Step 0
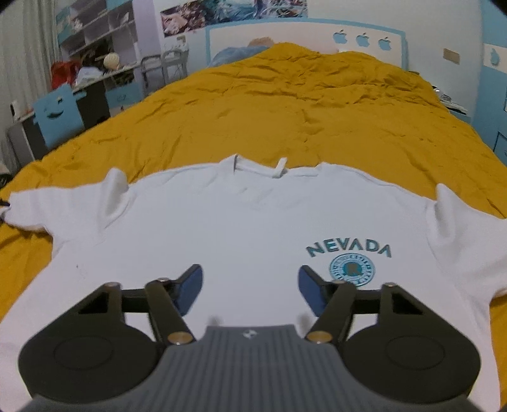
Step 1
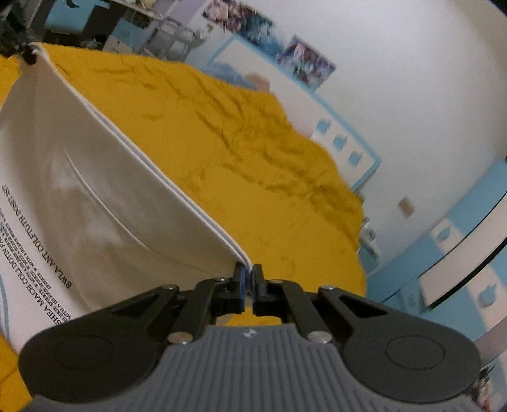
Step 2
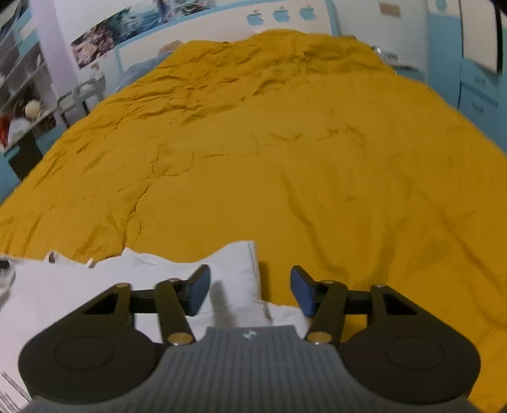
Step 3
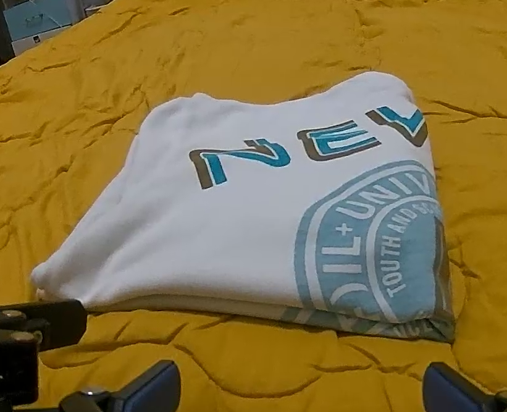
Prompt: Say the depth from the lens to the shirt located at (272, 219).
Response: 10.8 inches.

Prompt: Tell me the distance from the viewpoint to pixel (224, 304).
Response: 9.8 inches.

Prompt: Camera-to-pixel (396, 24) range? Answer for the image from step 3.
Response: 29.8 inches.

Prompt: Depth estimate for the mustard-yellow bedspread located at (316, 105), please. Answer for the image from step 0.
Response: 27.0 inches.

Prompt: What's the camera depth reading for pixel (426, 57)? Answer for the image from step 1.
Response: 46.4 inches.

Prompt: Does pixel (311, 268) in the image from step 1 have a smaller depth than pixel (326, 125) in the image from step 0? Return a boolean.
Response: False

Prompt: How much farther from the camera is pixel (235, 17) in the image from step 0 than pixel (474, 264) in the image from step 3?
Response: 45.2 inches.

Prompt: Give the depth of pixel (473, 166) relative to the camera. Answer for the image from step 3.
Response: 14.1 inches.

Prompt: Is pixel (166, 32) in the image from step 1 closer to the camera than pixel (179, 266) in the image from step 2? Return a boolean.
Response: False

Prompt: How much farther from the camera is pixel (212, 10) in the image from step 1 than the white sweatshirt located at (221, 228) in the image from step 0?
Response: 47.8 inches.

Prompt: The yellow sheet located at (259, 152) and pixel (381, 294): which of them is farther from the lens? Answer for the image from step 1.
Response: Pixel (381, 294).

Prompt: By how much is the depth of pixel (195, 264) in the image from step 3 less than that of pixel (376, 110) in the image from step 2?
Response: 4.4 inches.

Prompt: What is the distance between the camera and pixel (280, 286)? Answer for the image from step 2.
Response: 6.3 inches.

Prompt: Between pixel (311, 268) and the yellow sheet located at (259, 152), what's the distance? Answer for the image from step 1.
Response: 25.5 inches.

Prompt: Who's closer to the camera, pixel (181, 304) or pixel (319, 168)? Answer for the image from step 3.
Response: Pixel (181, 304).

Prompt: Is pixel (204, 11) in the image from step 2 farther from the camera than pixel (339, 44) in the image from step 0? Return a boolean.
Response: False

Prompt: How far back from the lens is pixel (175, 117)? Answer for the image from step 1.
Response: 31.0 inches.

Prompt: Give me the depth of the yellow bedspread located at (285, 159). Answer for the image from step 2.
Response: 11.3 inches.

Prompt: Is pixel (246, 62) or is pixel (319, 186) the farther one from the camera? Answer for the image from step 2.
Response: Pixel (246, 62).

